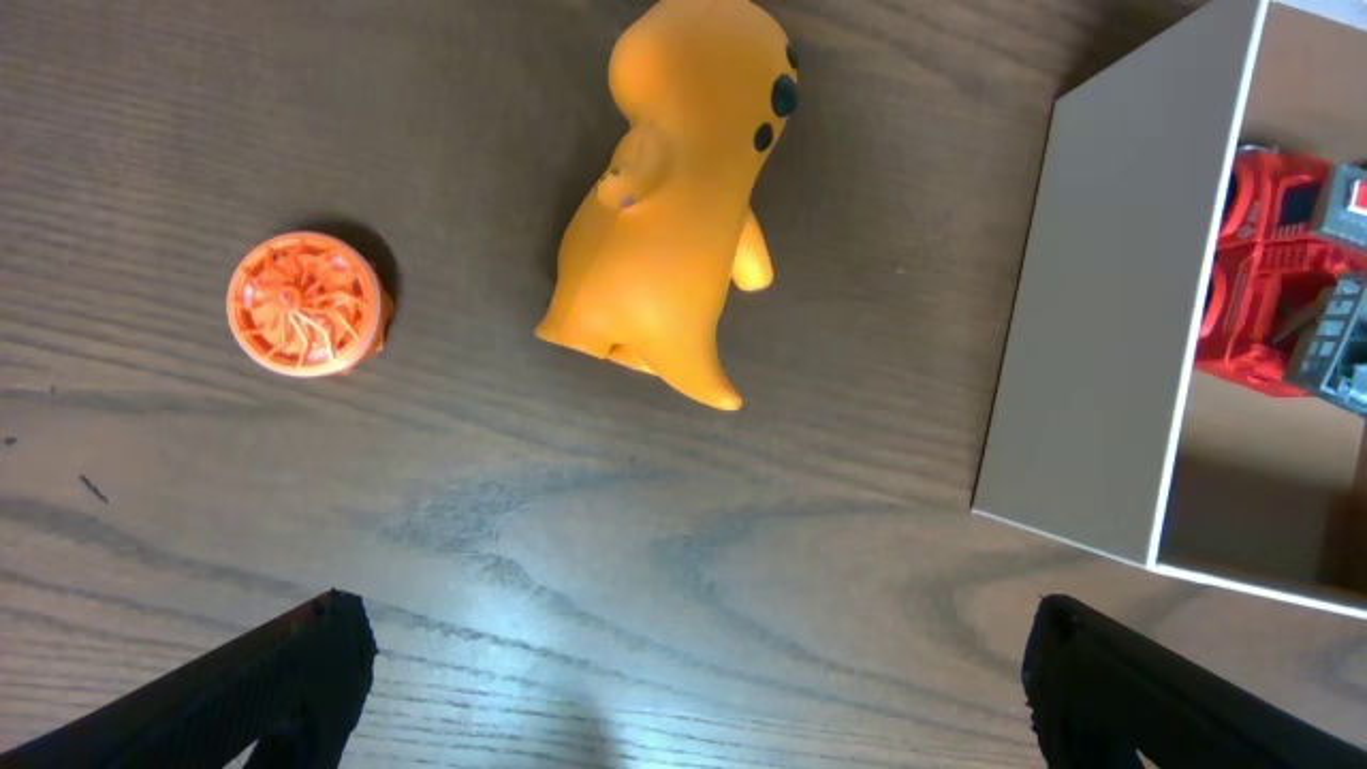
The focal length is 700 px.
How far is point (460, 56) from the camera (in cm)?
27.5
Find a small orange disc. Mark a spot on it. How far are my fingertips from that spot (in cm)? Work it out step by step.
Where the fingertips would meet: at (683, 631), depth: about 9.5 cm
Small orange disc: at (310, 306), depth: about 24.4 cm
Forward = object depth - fingertip depth = 24.4 - 9.5 = 14.9 cm
Right of the fingertips: about -13.3 cm
Down from the fingertips: about -6.2 cm
Total distance = sqrt(forward^2 + right^2 + down^2) = sqrt(14.9^2 + (-13.3)^2 + (-6.2)^2) = 20.9 cm
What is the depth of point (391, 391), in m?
0.272
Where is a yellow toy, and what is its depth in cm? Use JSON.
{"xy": [663, 242], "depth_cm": 21.8}
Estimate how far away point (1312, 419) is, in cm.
31.9
